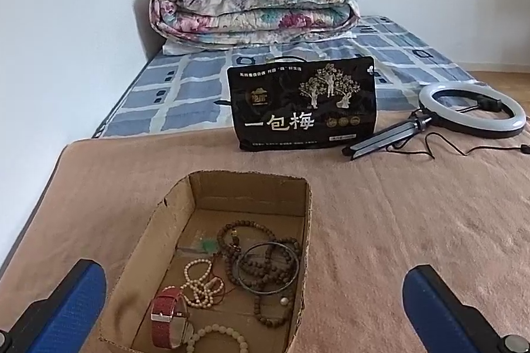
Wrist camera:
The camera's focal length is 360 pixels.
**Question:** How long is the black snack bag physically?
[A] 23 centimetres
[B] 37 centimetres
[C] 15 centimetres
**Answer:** [A]

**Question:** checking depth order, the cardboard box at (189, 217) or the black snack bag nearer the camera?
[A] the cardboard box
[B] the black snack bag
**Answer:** [A]

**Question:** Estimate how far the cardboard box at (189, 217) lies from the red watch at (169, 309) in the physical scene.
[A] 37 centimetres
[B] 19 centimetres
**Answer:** [B]

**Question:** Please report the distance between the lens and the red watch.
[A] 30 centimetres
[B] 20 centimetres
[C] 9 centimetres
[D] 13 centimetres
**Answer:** [A]

